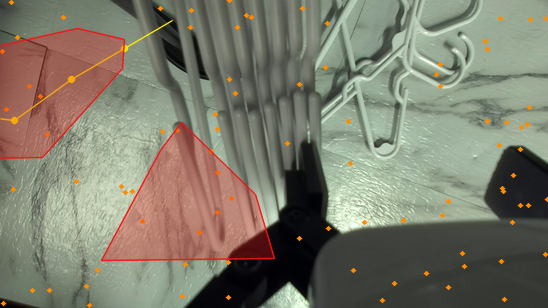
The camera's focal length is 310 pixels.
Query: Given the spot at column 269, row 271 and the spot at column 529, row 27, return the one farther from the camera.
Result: spot at column 529, row 27
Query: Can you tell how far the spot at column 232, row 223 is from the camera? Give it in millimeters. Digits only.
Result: 388
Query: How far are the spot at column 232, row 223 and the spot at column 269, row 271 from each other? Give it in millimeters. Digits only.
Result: 297
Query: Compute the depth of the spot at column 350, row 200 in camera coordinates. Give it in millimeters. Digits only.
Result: 393
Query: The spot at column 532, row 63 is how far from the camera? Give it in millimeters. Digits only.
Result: 376
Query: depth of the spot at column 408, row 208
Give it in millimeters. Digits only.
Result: 400
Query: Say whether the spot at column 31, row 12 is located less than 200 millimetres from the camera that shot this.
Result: No.
